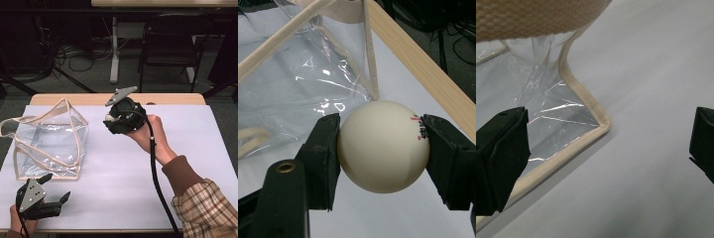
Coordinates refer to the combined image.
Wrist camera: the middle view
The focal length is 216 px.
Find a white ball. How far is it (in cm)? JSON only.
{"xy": [384, 145], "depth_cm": 8.1}
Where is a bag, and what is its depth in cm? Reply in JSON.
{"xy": [277, 84], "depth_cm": 35.0}
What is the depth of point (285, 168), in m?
0.070
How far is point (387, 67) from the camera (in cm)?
42.2
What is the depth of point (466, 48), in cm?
159.9
